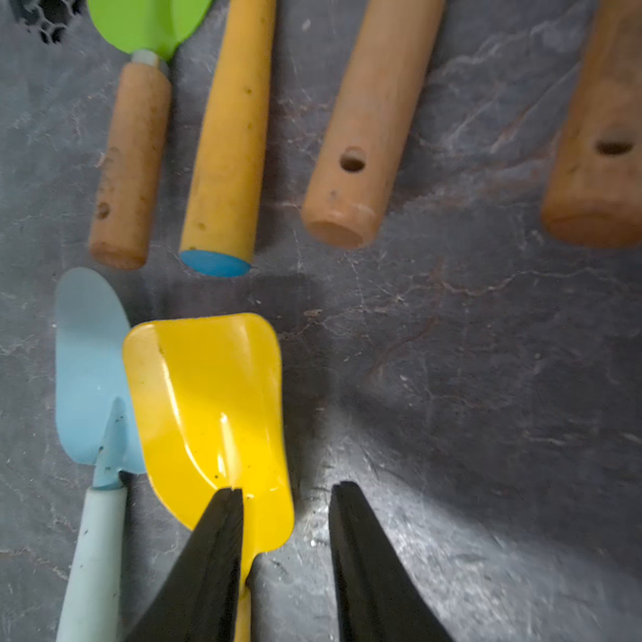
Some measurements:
Vertical misalignment, gripper frame, to the green shovel: how much and which way? Answer: 5 inches up
hmm, the green shovel... left of my hand or right? Answer: left
Report the depth value at the green shovel. Answer: about 7 inches
